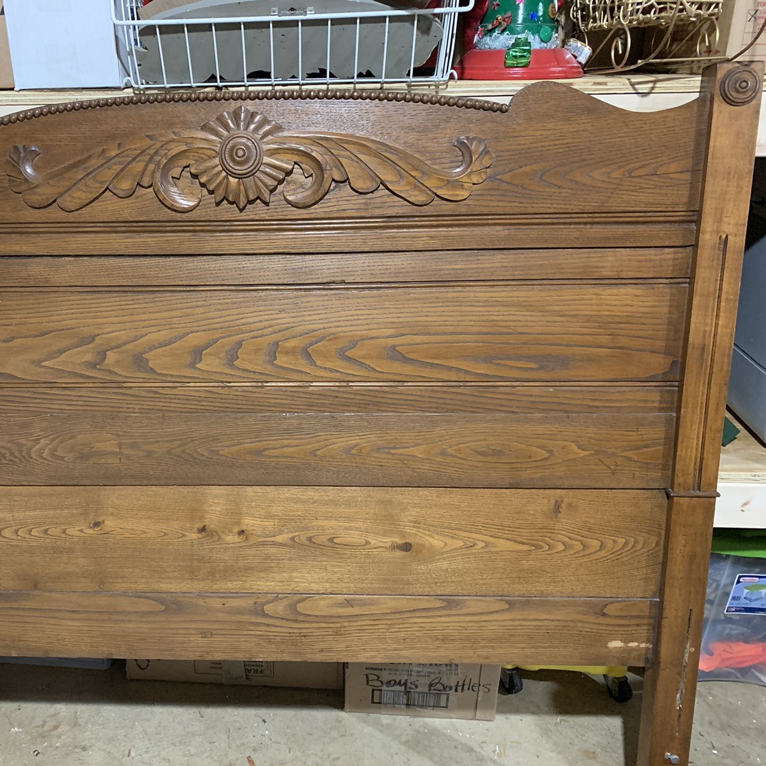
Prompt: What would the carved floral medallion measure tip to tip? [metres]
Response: Approx. 0.69m.

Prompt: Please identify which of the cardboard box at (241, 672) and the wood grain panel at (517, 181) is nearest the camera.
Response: The wood grain panel.

